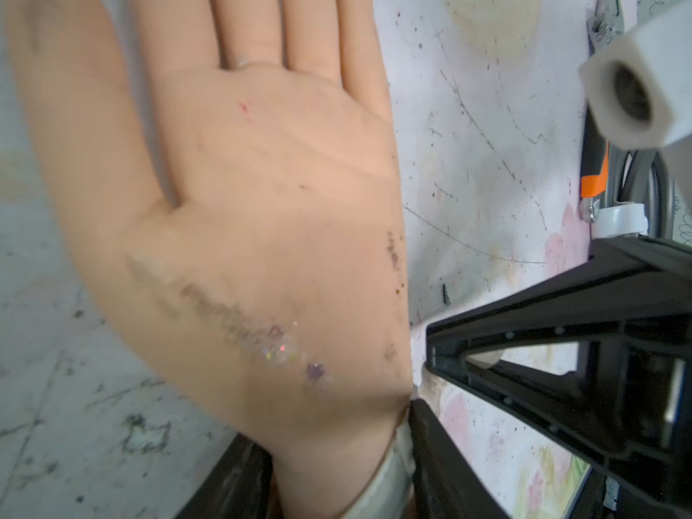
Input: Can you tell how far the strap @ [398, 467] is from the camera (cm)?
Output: I'd estimate 8.0cm.
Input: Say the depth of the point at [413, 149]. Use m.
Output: Its depth is about 0.124m.
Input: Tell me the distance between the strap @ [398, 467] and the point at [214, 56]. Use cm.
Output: Roughly 11.0cm.
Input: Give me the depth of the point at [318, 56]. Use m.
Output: About 0.083m.
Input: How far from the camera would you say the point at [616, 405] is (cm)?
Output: It's roughly 9.8cm from the lens.
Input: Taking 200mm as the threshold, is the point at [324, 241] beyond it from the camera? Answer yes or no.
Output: no
